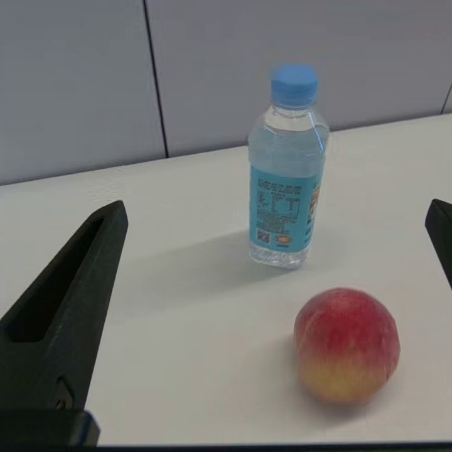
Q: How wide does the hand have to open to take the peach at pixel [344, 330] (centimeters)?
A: 6.8cm.
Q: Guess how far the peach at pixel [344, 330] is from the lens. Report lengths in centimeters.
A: 25.4cm.
